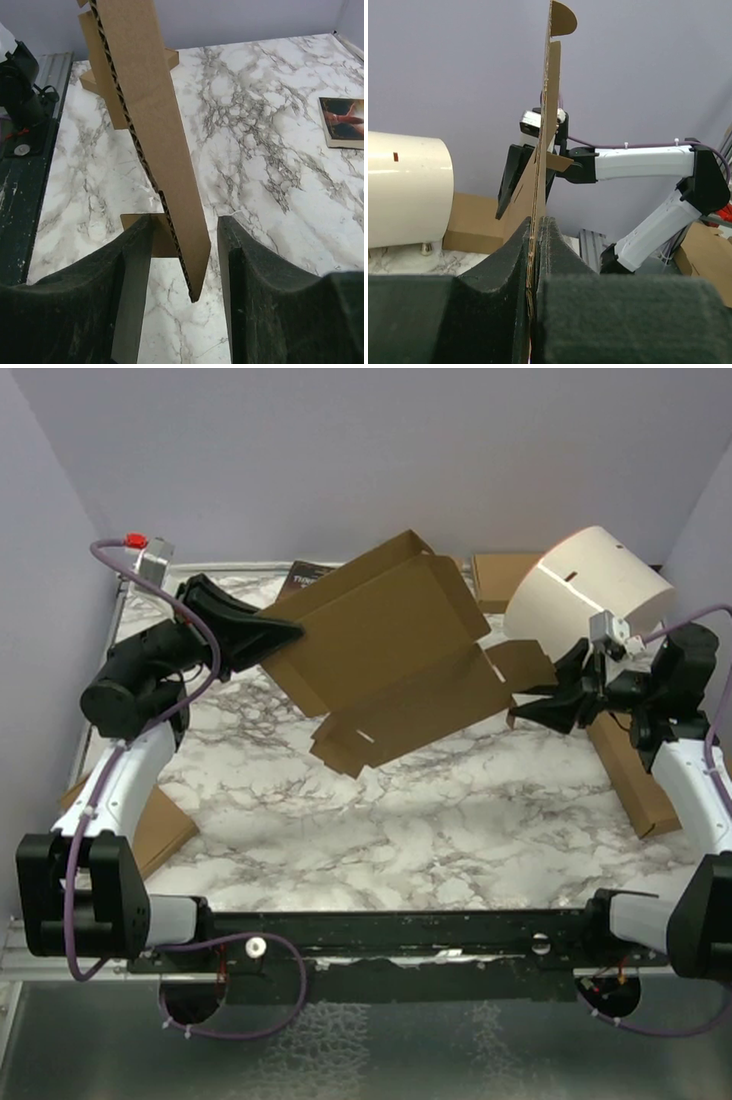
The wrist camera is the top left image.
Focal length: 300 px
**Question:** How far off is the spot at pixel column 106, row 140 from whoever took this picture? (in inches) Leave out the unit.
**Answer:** 22.9

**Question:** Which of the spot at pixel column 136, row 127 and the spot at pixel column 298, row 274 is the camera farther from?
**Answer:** spot at pixel column 136, row 127

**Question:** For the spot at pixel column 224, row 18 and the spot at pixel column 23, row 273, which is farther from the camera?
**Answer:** spot at pixel column 224, row 18

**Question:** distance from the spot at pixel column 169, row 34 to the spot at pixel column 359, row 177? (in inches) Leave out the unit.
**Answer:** 23.6

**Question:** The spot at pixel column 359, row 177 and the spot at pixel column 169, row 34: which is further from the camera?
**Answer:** spot at pixel column 169, row 34

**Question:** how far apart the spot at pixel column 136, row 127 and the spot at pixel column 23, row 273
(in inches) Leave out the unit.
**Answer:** 15.6

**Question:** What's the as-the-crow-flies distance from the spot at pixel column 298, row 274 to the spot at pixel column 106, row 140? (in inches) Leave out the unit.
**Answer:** 21.6

